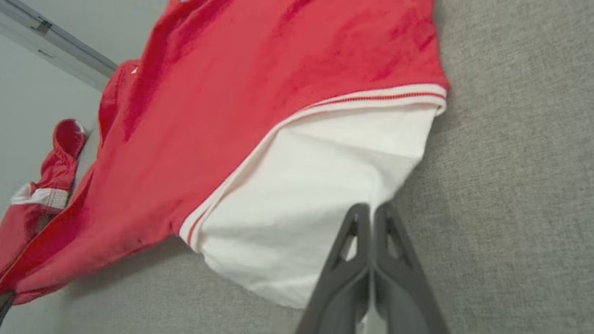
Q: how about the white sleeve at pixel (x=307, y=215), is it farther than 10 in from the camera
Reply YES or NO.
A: NO
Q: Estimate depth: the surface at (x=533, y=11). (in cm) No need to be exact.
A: ~15 cm
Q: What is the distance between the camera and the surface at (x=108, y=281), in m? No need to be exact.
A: ~0.34 m
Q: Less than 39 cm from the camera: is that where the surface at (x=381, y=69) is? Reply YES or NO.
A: YES
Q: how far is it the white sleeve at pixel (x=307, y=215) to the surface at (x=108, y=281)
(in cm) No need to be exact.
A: ~26 cm
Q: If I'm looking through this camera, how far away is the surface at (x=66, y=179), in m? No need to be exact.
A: ~0.56 m
